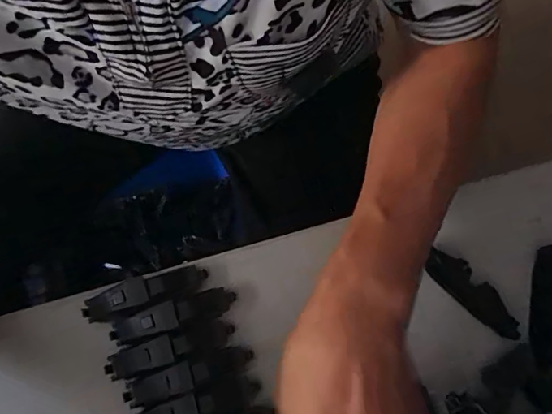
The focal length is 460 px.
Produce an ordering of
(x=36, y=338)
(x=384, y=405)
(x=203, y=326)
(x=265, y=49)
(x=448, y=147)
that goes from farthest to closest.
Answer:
1. (x=36, y=338)
2. (x=203, y=326)
3. (x=448, y=147)
4. (x=265, y=49)
5. (x=384, y=405)

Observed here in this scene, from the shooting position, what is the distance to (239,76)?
258mm

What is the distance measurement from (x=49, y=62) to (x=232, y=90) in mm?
99

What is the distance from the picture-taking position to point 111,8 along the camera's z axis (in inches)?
8.68

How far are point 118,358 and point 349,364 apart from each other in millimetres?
163

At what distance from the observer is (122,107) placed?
10.96 inches

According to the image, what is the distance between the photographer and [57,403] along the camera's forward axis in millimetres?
326

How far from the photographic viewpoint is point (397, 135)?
0.275 metres

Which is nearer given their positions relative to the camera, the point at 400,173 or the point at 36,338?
the point at 400,173

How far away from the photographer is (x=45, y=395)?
32.3cm

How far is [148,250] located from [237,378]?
1.737 ft

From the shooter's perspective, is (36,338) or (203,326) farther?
(36,338)

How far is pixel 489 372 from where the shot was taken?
1.002 ft

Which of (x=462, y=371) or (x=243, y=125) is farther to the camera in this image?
(x=243, y=125)

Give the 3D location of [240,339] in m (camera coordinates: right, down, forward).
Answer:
(-0.023, 0.088, 0.306)

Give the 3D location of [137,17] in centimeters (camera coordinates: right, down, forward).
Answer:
(-6.7, -9.2, 22.5)

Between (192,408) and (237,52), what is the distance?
0.209 m

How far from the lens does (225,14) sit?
22.4 cm

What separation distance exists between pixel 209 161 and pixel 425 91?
22.72 inches

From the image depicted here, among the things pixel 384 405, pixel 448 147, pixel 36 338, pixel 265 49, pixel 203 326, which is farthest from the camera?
pixel 36 338

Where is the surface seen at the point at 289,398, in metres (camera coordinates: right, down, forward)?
(0.007, 0.094, 0.227)

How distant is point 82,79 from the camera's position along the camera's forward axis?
0.846 feet
